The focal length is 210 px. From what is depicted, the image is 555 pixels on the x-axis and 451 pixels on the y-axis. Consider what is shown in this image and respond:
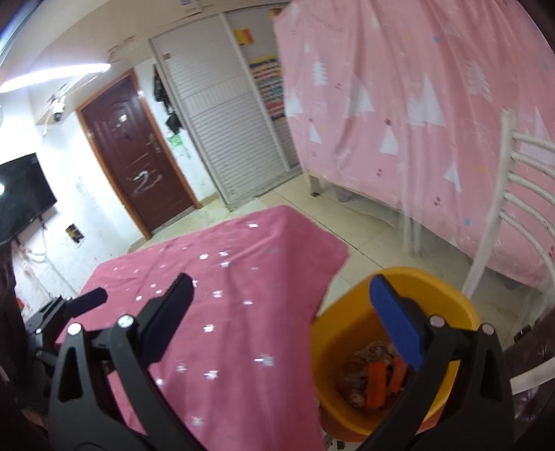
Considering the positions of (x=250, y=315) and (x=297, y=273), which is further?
(x=297, y=273)

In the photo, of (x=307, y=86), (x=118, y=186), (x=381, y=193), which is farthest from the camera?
(x=118, y=186)

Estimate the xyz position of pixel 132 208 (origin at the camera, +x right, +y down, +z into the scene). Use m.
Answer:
(-1.947, -0.134, 2.290)

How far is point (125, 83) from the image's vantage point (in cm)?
165.0

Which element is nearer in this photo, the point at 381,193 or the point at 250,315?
the point at 250,315

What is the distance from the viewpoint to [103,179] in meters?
1.964

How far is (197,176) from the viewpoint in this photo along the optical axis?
98.95 inches

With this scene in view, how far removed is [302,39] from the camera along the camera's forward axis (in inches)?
39.39

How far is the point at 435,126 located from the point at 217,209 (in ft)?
7.321

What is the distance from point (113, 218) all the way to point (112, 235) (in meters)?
0.258

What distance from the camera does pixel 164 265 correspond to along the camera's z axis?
316 mm

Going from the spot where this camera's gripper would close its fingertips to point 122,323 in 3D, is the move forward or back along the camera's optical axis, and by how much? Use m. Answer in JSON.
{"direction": "back", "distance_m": 0.071}

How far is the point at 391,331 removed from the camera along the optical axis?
78 millimetres

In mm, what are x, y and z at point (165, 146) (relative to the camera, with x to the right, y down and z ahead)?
(-1395, -862, 2194)

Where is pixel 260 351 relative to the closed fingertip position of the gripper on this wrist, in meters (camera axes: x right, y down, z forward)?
(-0.019, 0.074, 0.024)

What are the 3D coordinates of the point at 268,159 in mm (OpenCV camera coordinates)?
(-136, -615, 2174)

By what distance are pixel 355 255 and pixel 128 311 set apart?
1.137 metres

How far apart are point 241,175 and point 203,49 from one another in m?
1.391

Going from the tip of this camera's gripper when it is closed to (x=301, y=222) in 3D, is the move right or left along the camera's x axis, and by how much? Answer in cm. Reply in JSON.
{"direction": "right", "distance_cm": 2.9}

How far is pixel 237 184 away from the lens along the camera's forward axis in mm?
2133

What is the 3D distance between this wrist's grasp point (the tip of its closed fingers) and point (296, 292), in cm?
8.9

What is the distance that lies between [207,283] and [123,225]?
288.8cm

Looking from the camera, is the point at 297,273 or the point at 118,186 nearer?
the point at 297,273

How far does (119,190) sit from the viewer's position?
2.124m

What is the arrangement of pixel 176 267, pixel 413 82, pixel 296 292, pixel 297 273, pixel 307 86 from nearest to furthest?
pixel 296 292 → pixel 297 273 → pixel 176 267 → pixel 413 82 → pixel 307 86

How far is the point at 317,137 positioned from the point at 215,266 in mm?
1283

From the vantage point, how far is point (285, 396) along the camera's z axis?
11.6cm
